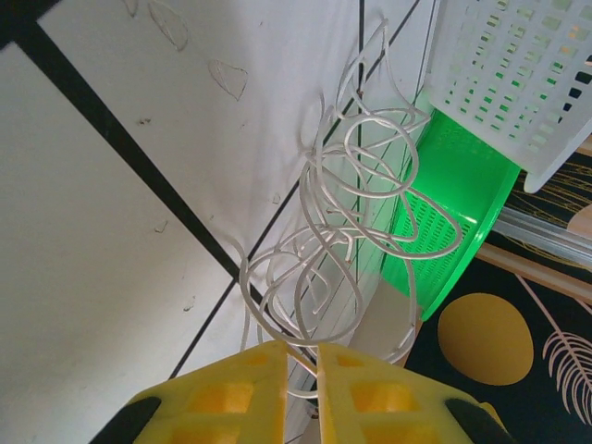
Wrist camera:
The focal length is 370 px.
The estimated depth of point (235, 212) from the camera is 0.11 m.
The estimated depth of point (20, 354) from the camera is 0.07 m.
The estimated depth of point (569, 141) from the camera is 0.21 m.
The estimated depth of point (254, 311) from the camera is 0.13 m.
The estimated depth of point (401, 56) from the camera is 0.20 m.
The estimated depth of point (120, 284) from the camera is 0.08 m.
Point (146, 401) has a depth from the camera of 0.06 m.
